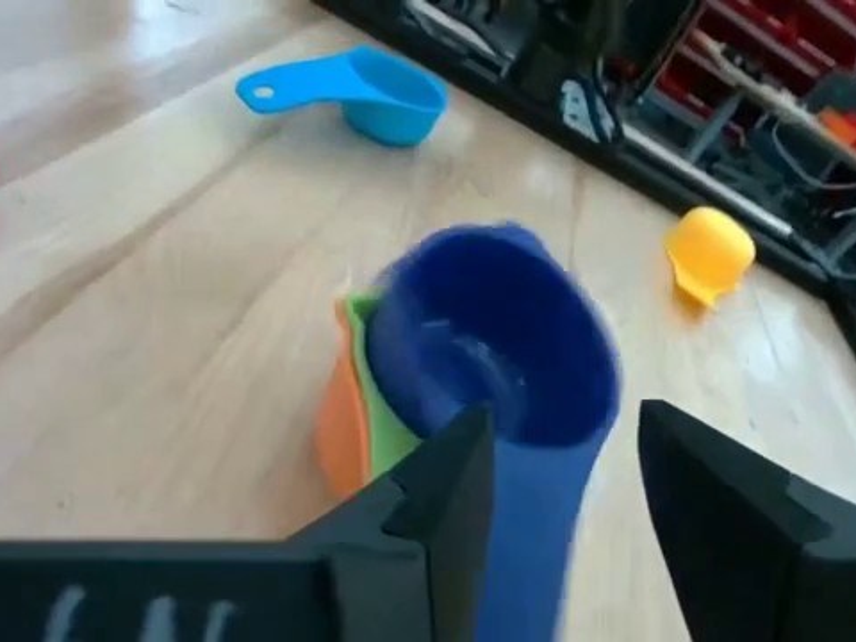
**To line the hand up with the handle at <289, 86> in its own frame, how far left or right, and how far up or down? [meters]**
0.124 meters to the left, then 0.067 meters up

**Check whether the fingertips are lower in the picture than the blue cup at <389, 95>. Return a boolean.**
true

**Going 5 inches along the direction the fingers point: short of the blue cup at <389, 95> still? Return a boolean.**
true

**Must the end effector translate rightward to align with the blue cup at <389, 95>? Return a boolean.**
false

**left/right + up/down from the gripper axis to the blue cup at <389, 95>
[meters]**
0.085 meters to the left, then 0.064 meters up

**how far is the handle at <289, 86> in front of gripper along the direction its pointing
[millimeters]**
226 millimeters

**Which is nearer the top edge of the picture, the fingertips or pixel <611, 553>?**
the fingertips

